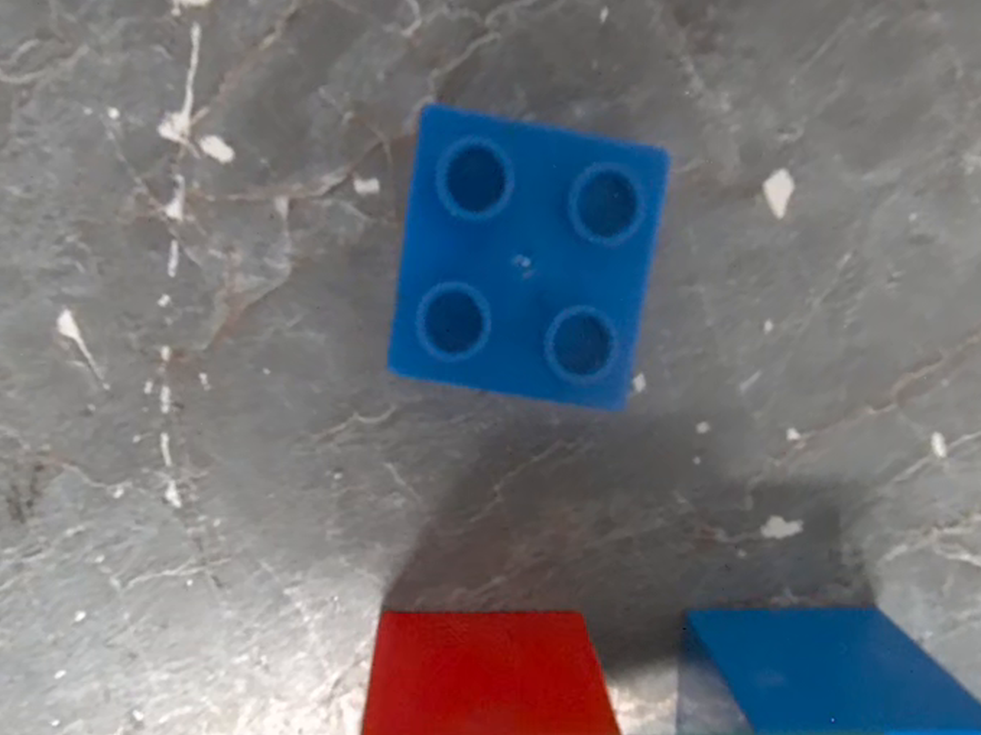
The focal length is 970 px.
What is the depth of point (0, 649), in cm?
14.9
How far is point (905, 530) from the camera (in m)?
0.153
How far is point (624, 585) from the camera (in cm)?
15.3
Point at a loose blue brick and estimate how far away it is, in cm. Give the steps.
Pixel: (528, 254)
Endpoints: (403, 238), (648, 279)
Span in the image = √((648 − 403)² + (279 − 238)²) = 248 px
Actual span ≈ 3.1 cm
Distance from the camera = focal length × actual span / span in the image = 970 × 3.1 / 248 = 12.1 cm
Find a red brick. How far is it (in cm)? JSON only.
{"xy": [477, 673], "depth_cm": 13.0}
